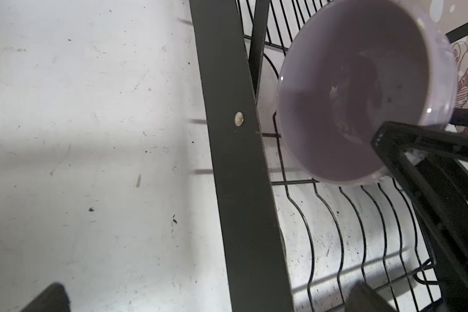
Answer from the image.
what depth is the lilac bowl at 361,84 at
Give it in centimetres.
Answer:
It's roughly 21.7 centimeters from the lens.
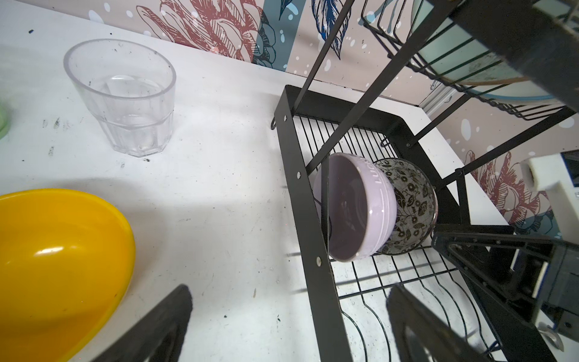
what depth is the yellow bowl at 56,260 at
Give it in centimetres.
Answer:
It's roughly 17.1 centimeters from the lens.
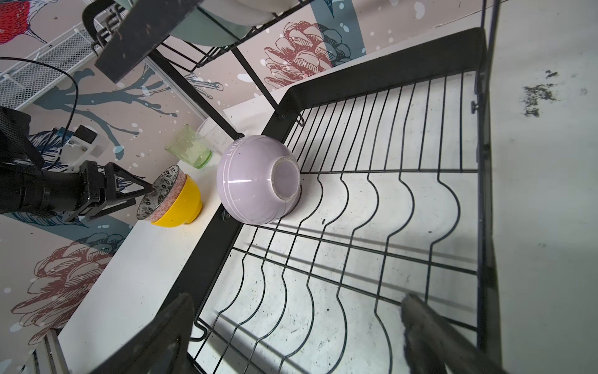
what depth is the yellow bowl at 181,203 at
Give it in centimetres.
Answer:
It's roughly 38.8 centimeters from the lens.
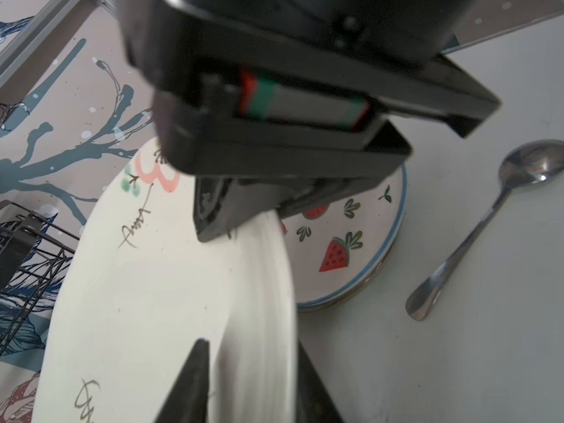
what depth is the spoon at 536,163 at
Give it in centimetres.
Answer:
It's roughly 22.0 centimeters from the lens.
